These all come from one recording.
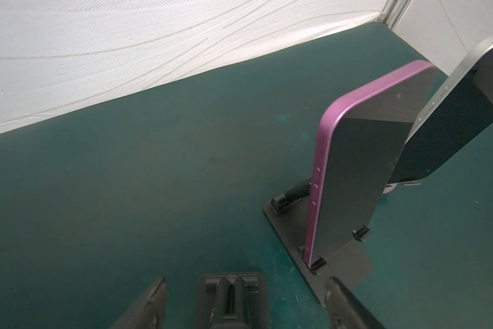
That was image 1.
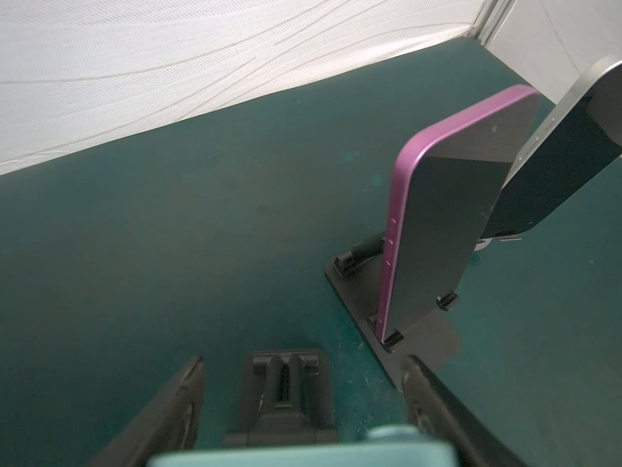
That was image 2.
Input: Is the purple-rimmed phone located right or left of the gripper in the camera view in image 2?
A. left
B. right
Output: B
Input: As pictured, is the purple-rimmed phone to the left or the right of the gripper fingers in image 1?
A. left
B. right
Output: B
